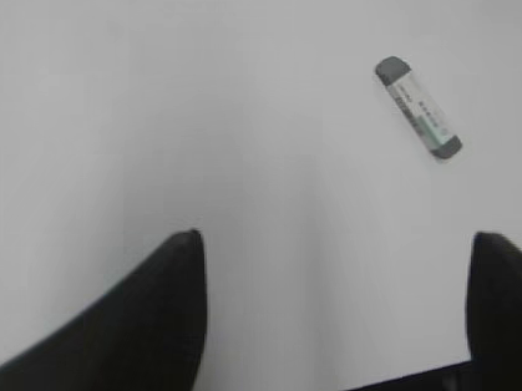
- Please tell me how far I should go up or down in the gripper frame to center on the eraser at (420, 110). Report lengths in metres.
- Move the gripper 0.045 m down.
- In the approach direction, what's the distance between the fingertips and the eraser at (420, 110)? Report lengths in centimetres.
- It's 21.9 cm.
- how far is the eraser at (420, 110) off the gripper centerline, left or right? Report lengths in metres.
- From here, 0.050 m right.
